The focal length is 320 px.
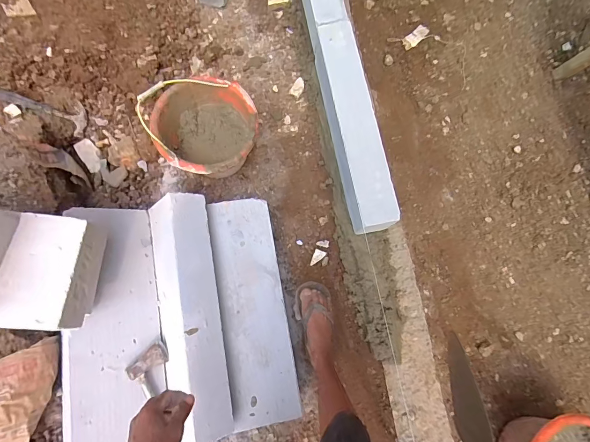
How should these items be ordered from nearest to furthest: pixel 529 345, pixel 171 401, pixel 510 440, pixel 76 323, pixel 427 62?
1. pixel 171 401
2. pixel 76 323
3. pixel 510 440
4. pixel 529 345
5. pixel 427 62

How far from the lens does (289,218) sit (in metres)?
1.020

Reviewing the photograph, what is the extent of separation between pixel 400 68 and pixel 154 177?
87.7cm

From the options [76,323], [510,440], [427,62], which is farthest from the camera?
[427,62]

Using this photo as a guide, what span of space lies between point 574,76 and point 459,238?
0.639 meters

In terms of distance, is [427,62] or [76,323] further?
[427,62]

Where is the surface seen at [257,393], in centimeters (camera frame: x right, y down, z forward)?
(-9.5, 43.2, 81.1)

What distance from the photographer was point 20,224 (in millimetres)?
573

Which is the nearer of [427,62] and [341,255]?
[341,255]

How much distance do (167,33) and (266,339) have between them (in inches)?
39.80

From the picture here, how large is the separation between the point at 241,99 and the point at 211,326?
59.3 cm

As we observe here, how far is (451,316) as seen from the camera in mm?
949

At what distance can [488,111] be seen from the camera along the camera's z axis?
1032mm

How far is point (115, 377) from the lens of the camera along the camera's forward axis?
737 millimetres

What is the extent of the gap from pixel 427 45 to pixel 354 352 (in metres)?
1.011

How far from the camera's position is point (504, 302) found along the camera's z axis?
955 mm

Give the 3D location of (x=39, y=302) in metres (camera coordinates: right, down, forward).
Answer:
(-0.436, 0.139, 0.550)

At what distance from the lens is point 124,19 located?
3.397 feet

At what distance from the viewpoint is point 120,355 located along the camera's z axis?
75.5cm

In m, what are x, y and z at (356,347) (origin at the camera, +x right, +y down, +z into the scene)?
(0.176, 0.363, 0.930)

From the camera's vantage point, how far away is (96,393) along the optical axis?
70.5 cm

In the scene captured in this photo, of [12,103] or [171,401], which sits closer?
[171,401]

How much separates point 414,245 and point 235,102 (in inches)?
26.30
